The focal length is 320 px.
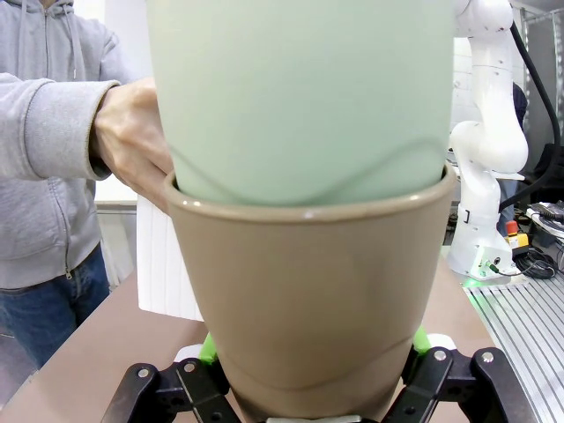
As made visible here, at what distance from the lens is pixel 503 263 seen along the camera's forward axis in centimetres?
73.0

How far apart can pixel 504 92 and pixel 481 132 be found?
0.122m

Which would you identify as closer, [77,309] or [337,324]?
[337,324]

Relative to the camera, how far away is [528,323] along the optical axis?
0.541 metres

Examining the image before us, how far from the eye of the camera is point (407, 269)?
0.225ft

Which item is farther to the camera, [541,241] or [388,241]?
[541,241]

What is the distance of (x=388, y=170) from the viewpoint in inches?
2.45

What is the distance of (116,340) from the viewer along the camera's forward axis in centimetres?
38.2

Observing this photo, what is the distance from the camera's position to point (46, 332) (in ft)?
1.681

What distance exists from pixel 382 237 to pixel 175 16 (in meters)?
0.061

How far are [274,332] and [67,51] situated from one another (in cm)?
58.0

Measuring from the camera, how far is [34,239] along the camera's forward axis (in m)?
0.448

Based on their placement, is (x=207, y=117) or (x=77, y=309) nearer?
(x=207, y=117)

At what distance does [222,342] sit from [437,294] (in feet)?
1.569

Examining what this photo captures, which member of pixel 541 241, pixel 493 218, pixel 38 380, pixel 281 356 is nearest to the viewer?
pixel 281 356

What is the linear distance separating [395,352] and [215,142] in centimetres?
7.5

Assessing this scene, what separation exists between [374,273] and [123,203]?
117.1 centimetres

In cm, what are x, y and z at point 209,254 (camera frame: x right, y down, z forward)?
(-1.6, 0.8, 6.9)

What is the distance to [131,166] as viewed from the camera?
8.25 inches

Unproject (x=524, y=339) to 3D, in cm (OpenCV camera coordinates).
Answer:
(50.7, 25.8, 49.8)

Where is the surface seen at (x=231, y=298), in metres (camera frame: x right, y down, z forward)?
(-0.012, 0.019, 0.072)

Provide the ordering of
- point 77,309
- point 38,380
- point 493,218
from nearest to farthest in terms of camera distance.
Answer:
point 38,380 < point 77,309 < point 493,218

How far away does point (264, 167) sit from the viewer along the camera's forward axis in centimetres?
6.1
